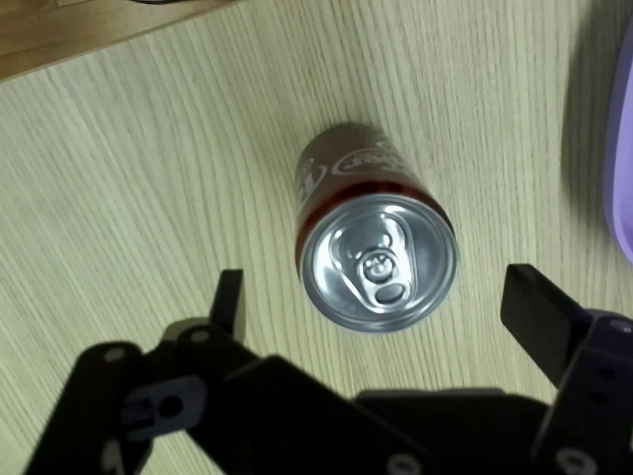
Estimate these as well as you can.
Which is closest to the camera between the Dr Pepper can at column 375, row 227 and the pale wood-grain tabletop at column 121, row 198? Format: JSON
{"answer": "Dr Pepper can"}

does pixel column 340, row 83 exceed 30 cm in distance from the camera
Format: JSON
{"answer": false}

